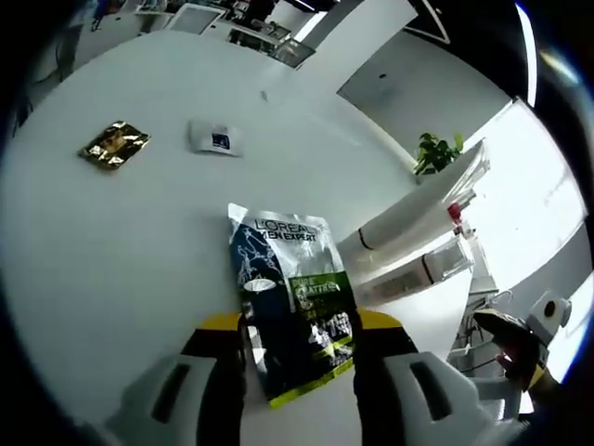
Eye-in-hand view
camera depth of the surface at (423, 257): 15 cm
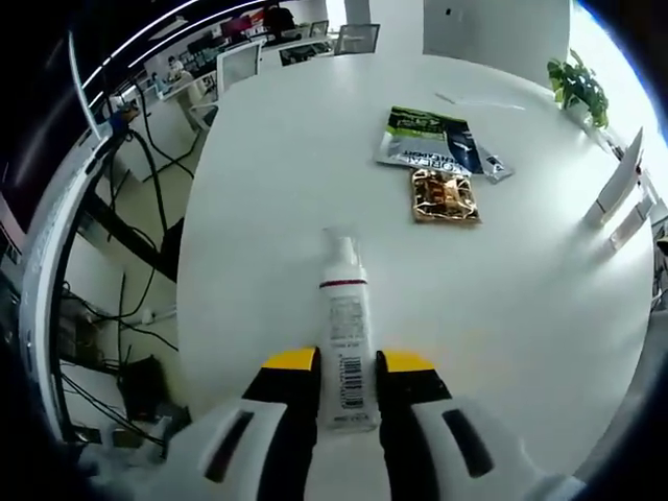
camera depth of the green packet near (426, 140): 22 cm
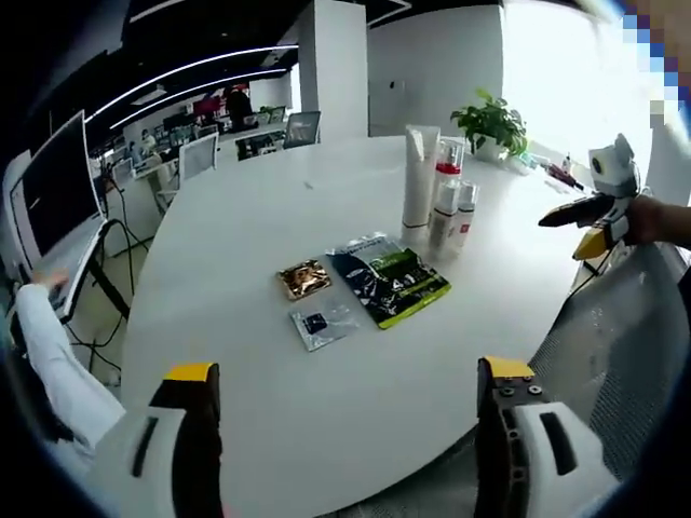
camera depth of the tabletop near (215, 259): 35 cm
